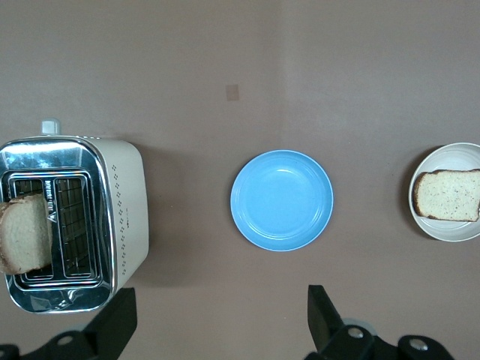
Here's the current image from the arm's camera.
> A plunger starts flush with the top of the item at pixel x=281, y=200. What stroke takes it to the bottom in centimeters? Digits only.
1.3
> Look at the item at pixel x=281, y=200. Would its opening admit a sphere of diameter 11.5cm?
yes
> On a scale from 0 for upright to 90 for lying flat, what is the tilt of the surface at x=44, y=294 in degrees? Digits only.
82
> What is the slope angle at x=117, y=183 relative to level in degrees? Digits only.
88
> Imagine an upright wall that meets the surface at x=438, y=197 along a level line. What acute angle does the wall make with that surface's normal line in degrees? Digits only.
1
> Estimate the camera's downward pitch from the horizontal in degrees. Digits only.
84
